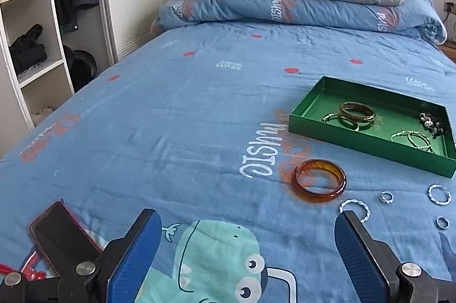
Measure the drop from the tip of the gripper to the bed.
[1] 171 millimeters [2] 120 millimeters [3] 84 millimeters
1

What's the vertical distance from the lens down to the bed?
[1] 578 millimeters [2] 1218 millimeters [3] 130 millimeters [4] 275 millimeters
4

